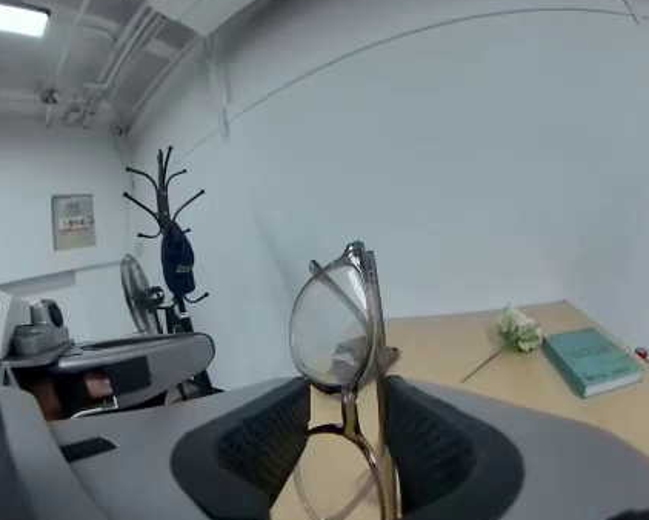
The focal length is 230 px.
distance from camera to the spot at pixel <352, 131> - 119 cm
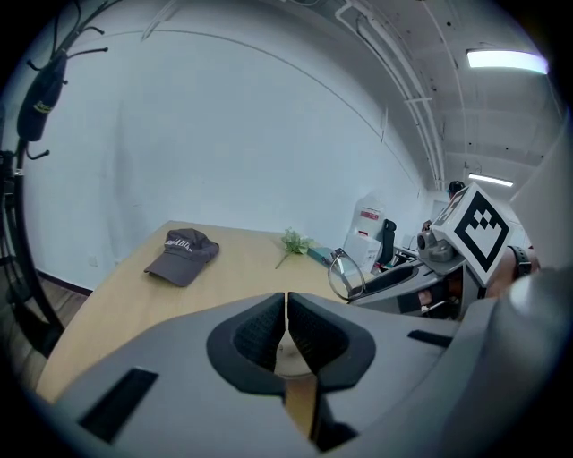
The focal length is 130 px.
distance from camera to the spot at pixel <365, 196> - 154 cm
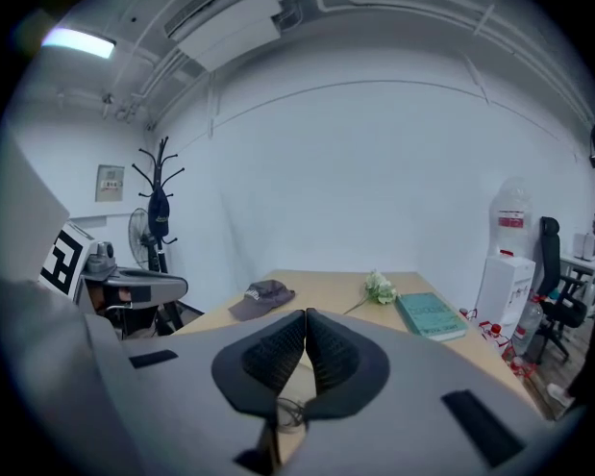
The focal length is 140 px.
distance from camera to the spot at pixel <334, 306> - 60 cm
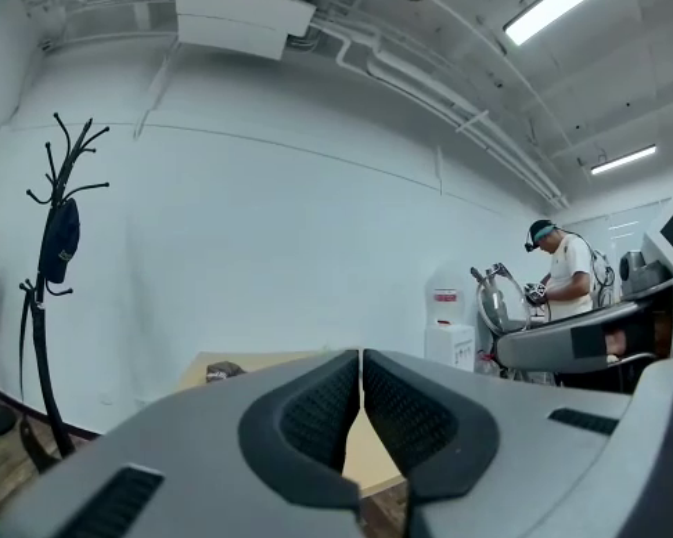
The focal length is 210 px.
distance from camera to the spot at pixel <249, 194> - 143 cm
